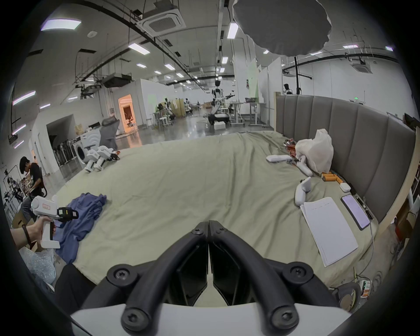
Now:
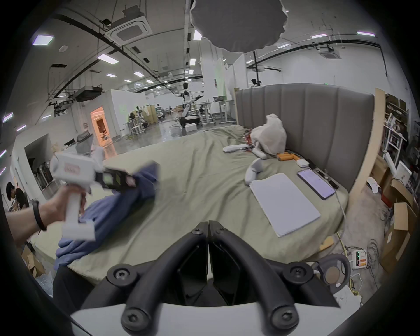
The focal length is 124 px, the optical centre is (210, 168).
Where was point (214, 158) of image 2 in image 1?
[258, 167]
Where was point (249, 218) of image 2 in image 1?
[301, 245]
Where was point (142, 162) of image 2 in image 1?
[173, 159]
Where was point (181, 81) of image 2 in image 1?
[211, 78]
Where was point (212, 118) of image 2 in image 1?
[241, 119]
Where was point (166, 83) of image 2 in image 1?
[196, 79]
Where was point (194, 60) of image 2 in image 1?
[226, 58]
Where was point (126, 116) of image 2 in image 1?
[154, 107]
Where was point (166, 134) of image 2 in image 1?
[192, 129]
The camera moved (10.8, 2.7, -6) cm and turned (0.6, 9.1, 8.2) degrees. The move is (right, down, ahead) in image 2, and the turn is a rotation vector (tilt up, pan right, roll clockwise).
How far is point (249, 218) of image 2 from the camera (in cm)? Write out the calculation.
Match in image 1: (301, 245)
Lens distortion: too large to triangulate
Depth ≈ 30.5 cm
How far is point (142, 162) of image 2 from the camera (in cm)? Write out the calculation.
Match in image 1: (173, 159)
Lens distortion: too large to triangulate
Depth ≈ 75.8 cm
